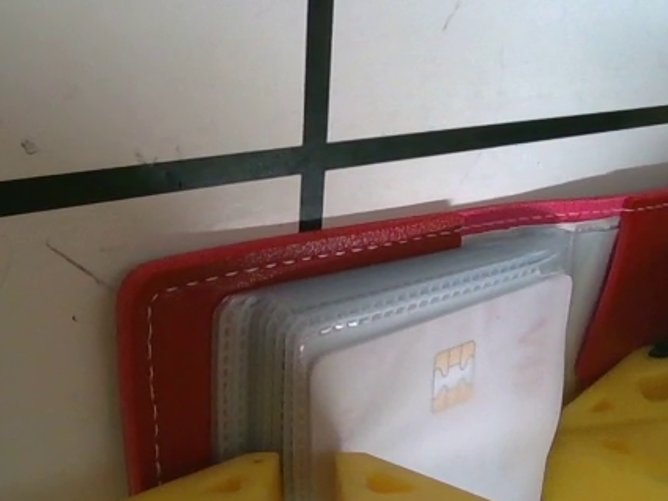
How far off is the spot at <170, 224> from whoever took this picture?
7.7 cm
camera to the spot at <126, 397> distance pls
7.9 cm
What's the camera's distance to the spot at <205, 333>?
8.1 cm
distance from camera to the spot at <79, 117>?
6.6 cm
